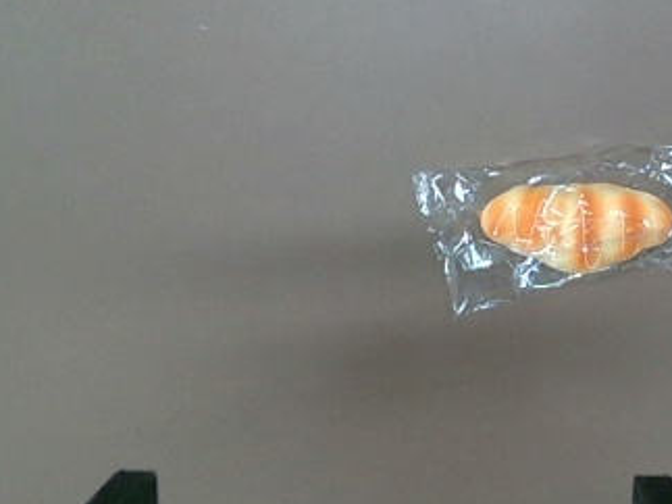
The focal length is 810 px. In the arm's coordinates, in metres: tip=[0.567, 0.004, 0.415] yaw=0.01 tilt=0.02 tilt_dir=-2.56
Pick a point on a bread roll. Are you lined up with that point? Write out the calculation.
Bread roll: at (573, 223)
Where the gripper would land: (439, 160)
Offset right in the picture ≈ 0.089 m
Offset up in the picture ≈ -0.040 m
Picture right, in the arm's axes = (cos(yaw), sin(yaw)) = (cos(0.01), sin(0.01)) = (1.000, 0.010)
Picture up, in the arm's axes = (-sin(yaw), cos(yaw)) = (-0.010, 1.000)
Move = offset right × picture right + offset up × picture up = 0.089 × (1.000, 0.010) + (-0.040) × (-0.010, 1.000) = (0.089, -0.039) m
New position = tip + move = (0.567, 0.004) + (0.089, -0.039) = (0.656, -0.035) m
Length of the move = √(0.089² + (-0.039)²) = 0.097 m
Lined up (within 0.02 m)? 0.097 ≥ 0.02, so no
